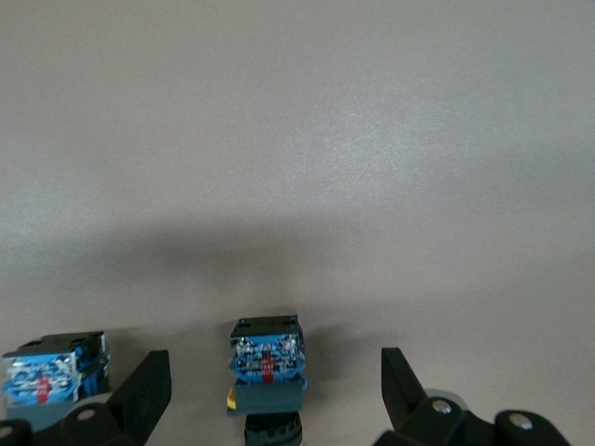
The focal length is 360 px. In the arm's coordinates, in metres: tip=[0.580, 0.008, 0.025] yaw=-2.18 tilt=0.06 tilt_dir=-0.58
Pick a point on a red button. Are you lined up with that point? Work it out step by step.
Red button: pixel (268, 364)
Going straight down, the gripper lands at: (276, 348)
Offset right in the picture ≈ -0.005 m
Offset up in the picture ≈ -0.007 m
Picture right, in the arm's axes = (cos(yaw), sin(yaw)) = (cos(-2.18), sin(-2.18)) = (-0.572, -0.820)
Picture up, in the arm's axes = (-sin(yaw), cos(yaw)) = (0.820, -0.572)
Move = offset right * picture right + offset up * picture up = -0.005 * (-0.572, -0.820) + (-0.007) * (0.820, -0.572) = (-0.003, 0.008) m
Goal = tip + move = (0.580, 0.008) + (-0.003, 0.008) = (0.577, 0.016) m
Distance to move = sqrt((-0.003)^2 + 0.008^2) = 0.009 m
Lined up (within 0.02 m)? 0.009 < 0.02, so yes
